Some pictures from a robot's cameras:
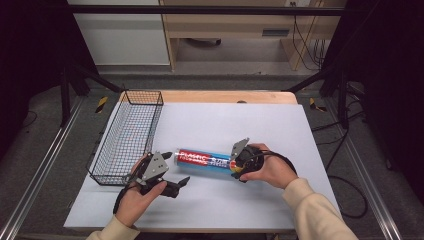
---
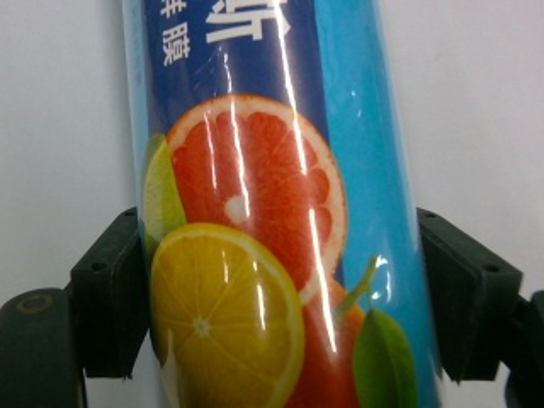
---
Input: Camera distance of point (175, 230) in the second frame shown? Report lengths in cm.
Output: 5.7 cm
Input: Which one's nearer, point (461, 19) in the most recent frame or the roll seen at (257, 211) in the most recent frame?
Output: the roll seen at (257, 211) in the most recent frame
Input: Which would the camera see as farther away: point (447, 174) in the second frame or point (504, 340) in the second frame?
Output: point (447, 174) in the second frame
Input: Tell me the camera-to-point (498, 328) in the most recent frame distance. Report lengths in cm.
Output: 6.6 cm
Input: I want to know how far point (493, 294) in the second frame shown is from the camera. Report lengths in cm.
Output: 6.3 cm
